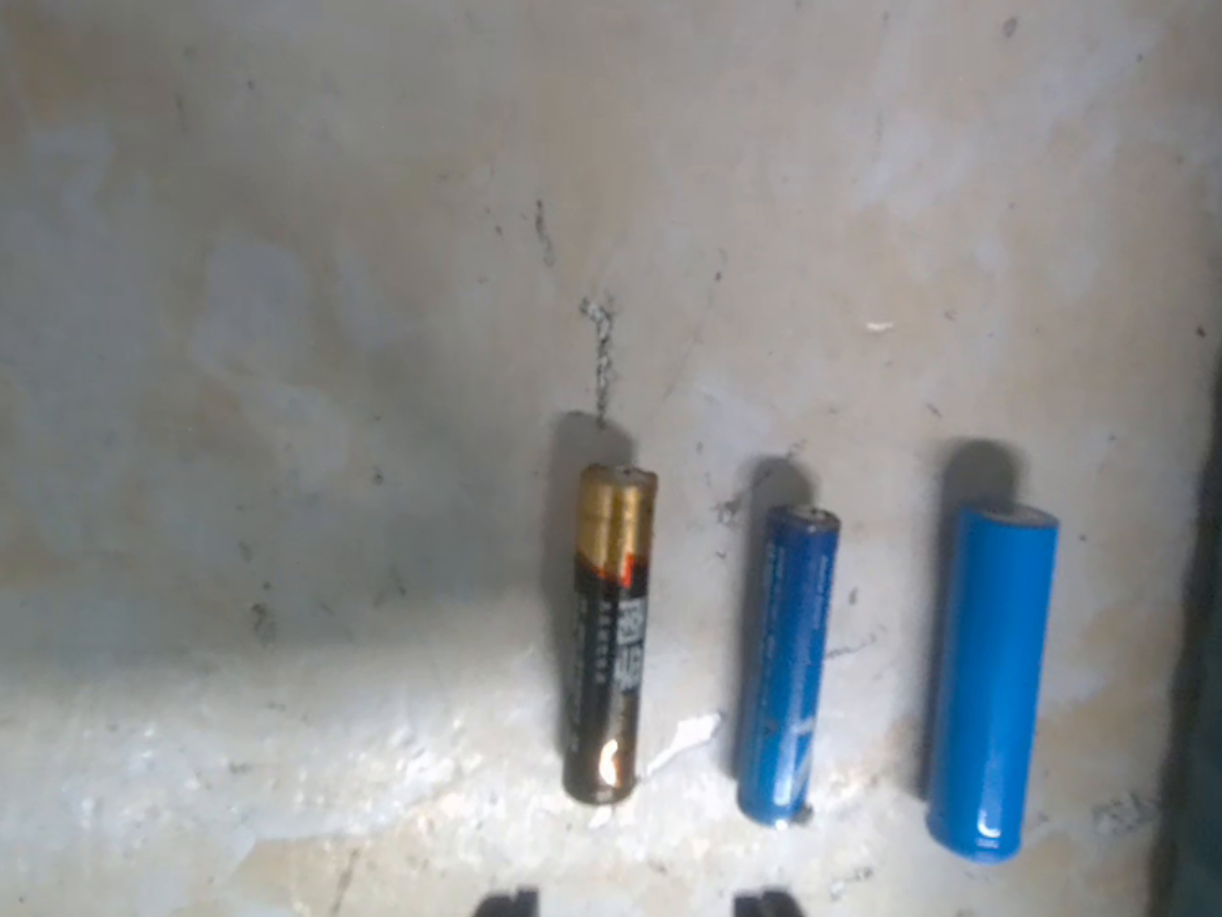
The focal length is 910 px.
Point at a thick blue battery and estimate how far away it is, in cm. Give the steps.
Position in the image: (1006, 537)
Opposite edges: (967, 856), (1009, 507)
Size in the image = √((1009 − 967)² + (856 − 507)²) = 352 px
Real size ≈ 4.9 cm
Distance = focal length × real size / size in the image = 910 × 4.9 / 352 = 12.7 cm
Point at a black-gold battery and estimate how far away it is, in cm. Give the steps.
Position in the image: (615, 503)
Opposite edges: (595, 803), (619, 468)
Size in the image = √((619 − 595)² + (803 − 468)²) = 336 px
Real size ≈ 4.3 cm
Distance = focal length × real size / size in the image = 910 × 4.3 / 336 = 11.6 cm
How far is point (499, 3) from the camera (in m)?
0.114
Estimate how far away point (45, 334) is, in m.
0.109
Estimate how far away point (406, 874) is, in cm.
12.9
